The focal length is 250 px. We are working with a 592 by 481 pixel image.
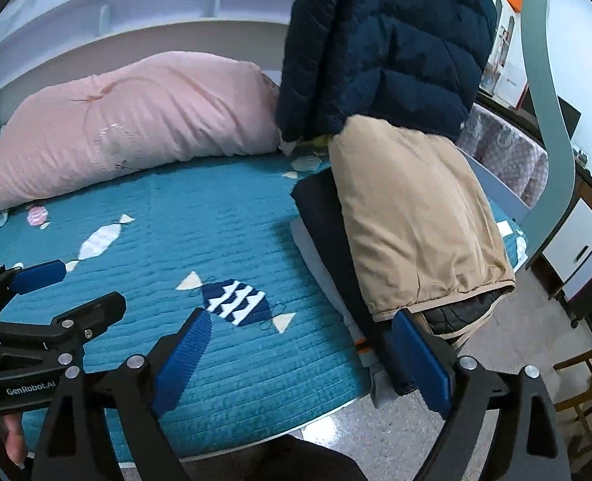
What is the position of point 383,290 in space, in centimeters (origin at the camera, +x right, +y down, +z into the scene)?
(7.9, 4.5, 21.5)

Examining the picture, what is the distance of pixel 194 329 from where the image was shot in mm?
98

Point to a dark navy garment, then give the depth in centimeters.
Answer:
(320, 214), 31.5 centimeters

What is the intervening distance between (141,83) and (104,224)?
315mm

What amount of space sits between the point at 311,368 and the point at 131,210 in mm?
425

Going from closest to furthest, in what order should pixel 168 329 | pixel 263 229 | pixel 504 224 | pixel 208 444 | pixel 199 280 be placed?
pixel 208 444 → pixel 168 329 → pixel 199 280 → pixel 263 229 → pixel 504 224

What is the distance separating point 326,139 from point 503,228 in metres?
0.580

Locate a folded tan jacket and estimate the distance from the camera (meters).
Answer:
[414, 222], 0.227 meters

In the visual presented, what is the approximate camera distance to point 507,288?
9.66 inches

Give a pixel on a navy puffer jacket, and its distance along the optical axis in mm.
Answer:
(382, 51), 391 mm

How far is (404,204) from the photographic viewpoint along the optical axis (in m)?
0.236

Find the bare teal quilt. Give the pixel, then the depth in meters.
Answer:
[218, 206], 0.450 meters

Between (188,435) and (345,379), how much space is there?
0.192m

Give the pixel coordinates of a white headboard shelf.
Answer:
[157,18]

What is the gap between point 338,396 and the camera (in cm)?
25.1

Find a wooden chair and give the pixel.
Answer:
(576, 400)

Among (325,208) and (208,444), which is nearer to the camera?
(208,444)

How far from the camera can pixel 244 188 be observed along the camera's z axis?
1.648ft

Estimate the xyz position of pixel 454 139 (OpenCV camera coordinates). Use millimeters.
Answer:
(450, -291, 574)

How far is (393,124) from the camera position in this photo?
55.6 centimetres

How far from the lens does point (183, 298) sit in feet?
1.013

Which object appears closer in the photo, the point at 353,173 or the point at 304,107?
the point at 353,173

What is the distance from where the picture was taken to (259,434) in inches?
8.31
